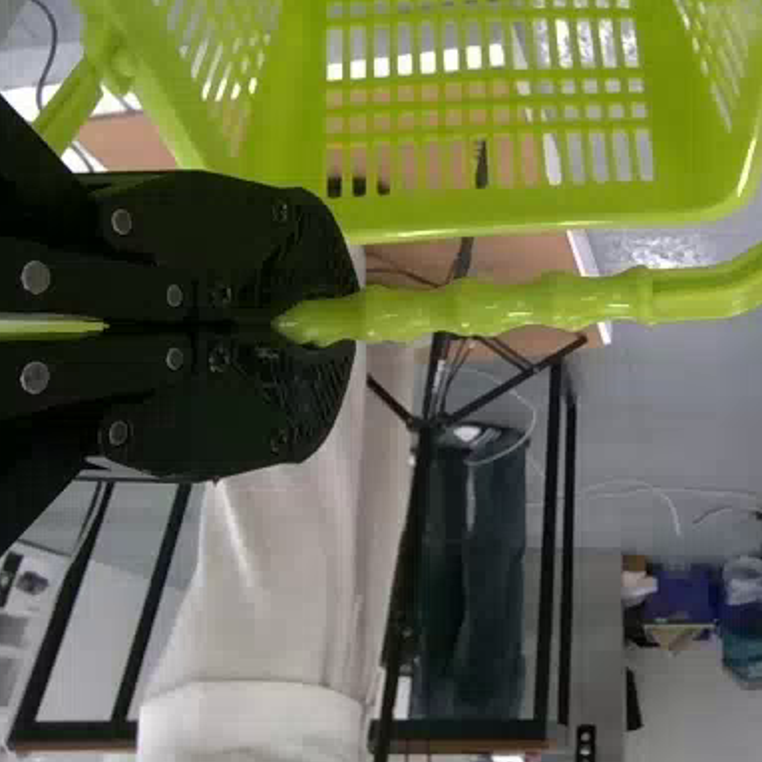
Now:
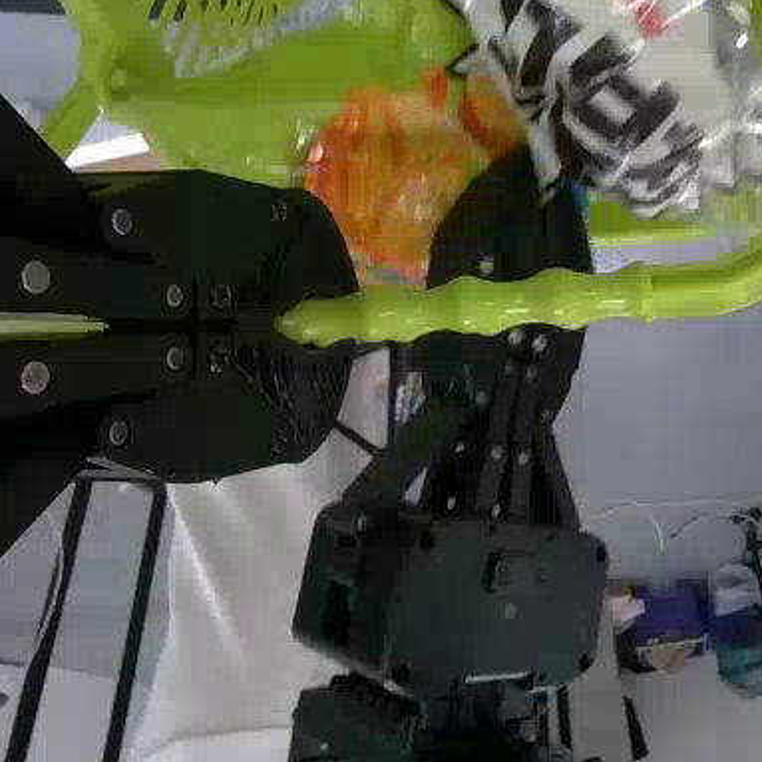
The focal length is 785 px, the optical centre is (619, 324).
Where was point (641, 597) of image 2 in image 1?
[656, 575]
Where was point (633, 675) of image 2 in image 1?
[637, 649]
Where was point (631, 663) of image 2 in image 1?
[637, 637]
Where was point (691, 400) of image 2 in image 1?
[730, 396]
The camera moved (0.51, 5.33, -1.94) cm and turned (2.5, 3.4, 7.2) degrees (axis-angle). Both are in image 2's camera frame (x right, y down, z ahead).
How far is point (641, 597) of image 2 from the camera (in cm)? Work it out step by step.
Same point in image 1: (656, 575)
Lens distortion: small
Corrected for the turn = (656, 575) rotated by (-2.5, -3.4, -7.2) degrees = (643, 609)
Disparity in y = 609 - 597 = 12 px
Pixels from centre = 609 - 324 = 285 px
Depth = (focal length * move down - pixels from centre * move ahead) / disparity = (785 * 5.33 - 285 * (-1.94)) / 12 = (4184.05 - (-552.9)) / 12 = 4736.95 / 12 = 394.7 cm
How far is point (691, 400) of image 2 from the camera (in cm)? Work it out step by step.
Same point in image 1: (730, 396)
Lens distortion: small
Corrected for the turn = (730, 396) rotated by (-2.5, -3.4, -7.2) degrees = (694, 418)
Disparity in y = 418 - 400 = 18 px
Pixels from centre = 418 - 324 = 94 px
Depth = (focal length * move down - pixels from centre * move ahead) / disparity = (785 * 5.33 - 94 * (-1.94)) / 18 = (4184.05 - (-182.36)) / 18 = 4366.41 / 18 = 242.6 cm
